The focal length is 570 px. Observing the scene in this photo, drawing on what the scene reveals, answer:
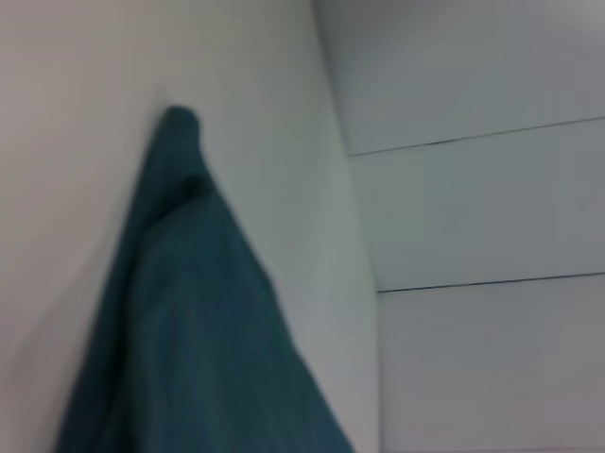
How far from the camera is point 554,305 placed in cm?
119.3

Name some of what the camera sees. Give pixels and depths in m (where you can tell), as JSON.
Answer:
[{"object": "white panelled wall", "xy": [473, 208], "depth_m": 1.136}, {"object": "shirt", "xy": [190, 320]}]

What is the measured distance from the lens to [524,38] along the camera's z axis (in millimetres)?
905

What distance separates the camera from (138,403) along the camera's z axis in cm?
23.2

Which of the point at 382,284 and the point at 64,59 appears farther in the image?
the point at 382,284

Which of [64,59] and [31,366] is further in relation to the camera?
[64,59]

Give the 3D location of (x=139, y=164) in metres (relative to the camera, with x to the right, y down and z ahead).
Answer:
(-0.079, -0.033, 0.293)

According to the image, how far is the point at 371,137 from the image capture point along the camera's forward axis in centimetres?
104.6

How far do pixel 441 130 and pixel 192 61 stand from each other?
28.47 inches

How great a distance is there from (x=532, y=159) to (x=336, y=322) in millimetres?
526

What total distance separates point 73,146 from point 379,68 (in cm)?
79.1

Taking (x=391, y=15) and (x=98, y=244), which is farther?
(x=391, y=15)

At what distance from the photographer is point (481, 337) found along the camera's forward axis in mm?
1187

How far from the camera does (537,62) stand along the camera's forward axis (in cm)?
92.7

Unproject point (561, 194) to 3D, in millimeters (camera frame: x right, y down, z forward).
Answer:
(499, -67, 1093)

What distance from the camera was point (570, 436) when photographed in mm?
1001

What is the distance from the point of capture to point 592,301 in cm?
117.7

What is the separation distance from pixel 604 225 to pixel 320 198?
2.188 ft
